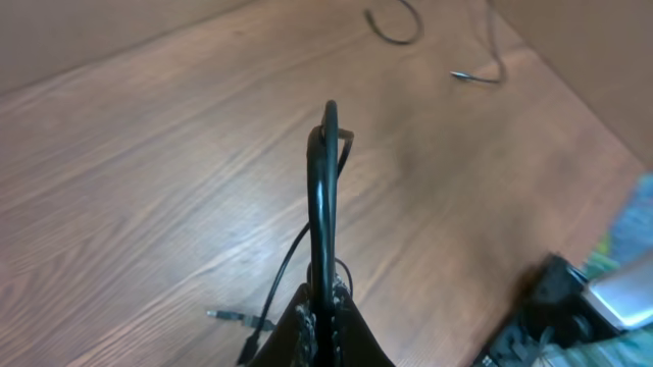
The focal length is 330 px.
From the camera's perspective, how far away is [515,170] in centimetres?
67.8

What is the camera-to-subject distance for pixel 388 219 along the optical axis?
56.6cm

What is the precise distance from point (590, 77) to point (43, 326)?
3.669ft

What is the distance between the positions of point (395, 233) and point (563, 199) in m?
0.402

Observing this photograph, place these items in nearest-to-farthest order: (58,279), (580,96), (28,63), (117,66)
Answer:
(58,279)
(28,63)
(117,66)
(580,96)

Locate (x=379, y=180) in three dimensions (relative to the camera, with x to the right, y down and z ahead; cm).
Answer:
(9.1, -0.5, 58.7)

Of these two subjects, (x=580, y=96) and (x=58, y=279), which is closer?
(x=58, y=279)

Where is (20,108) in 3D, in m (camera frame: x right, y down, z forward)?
(-0.447, -0.110, 0.479)

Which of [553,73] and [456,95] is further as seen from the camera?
[553,73]

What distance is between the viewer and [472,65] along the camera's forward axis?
0.755m

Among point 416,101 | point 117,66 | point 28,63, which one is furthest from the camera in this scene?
point 416,101

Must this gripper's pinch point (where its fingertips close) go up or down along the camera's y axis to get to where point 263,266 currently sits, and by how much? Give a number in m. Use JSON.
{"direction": "down", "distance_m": 0.088}

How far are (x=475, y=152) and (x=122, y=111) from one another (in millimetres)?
640

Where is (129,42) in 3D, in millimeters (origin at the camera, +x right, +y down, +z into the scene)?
(-330, -236, 546)

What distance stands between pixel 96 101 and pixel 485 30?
846 mm

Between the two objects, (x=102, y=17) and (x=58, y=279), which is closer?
(x=58, y=279)

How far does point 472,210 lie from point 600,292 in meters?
0.251

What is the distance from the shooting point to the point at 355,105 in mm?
632

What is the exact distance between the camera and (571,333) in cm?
41.6

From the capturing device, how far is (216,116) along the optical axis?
552 millimetres

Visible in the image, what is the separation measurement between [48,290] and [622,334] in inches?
27.19

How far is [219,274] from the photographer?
469 mm

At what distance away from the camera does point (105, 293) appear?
426 millimetres

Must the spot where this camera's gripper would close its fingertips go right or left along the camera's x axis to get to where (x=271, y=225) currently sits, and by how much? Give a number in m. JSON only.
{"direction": "left", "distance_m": 0.085}

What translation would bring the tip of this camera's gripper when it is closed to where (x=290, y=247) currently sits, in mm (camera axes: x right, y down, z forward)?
(-56, 63, 412)

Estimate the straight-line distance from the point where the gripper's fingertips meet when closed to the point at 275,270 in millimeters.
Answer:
413

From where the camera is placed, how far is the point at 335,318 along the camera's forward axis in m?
0.072
